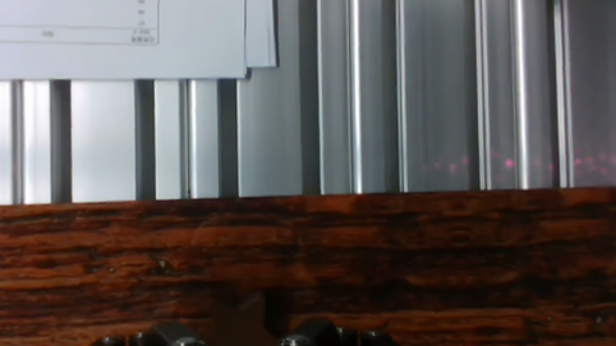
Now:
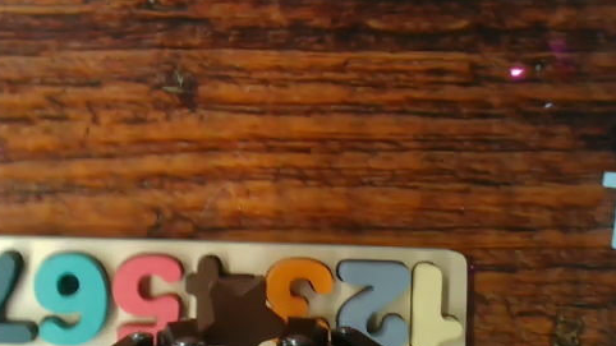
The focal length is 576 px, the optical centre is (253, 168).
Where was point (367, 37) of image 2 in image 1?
[406, 295]
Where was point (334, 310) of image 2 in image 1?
out of view
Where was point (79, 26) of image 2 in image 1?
[82, 299]
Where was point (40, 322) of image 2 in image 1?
out of view
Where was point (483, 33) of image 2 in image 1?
[536, 285]
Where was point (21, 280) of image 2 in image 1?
out of view
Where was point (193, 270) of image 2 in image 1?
out of view
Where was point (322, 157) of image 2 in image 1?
out of view
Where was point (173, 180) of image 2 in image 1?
out of view
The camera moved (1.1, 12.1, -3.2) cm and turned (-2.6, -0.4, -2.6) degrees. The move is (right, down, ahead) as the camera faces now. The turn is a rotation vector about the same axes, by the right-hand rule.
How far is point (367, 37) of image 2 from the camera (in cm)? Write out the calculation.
In image 1: (406, 295)
Lens distortion: small
Without the rotation = (406, 295) rotated by (2.6, 0.4, 2.6) degrees = (404, 275)
Disparity in y = 275 - 37 = 238 px
Pixels from centre = 275 - 168 = 107 px
Depth = (focal length * move down - pixels from centre * move ahead) / disparity = (576 * 12.1 - 107 * (-3.2)) / 238 = (6969.6 - (-342.4)) / 238 = 7312 / 238 = 30.7 cm
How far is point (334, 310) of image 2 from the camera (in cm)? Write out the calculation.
In image 1: out of view, so can't triangulate
Depth: about 30.3 cm
